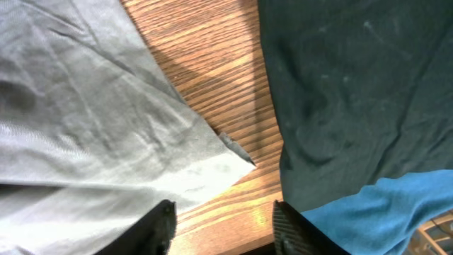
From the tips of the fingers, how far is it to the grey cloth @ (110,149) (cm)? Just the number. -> 9.5
